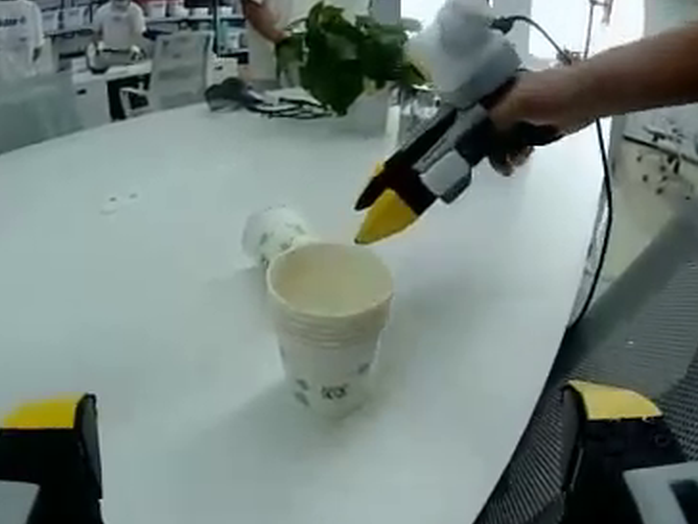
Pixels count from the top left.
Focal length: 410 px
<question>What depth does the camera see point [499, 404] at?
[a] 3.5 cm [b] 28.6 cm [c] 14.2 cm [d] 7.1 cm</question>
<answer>b</answer>
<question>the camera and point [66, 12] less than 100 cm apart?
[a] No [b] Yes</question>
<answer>a</answer>
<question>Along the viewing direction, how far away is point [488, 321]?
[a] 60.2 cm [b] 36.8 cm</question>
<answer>b</answer>
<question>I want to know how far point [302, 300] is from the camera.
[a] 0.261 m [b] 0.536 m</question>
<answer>a</answer>
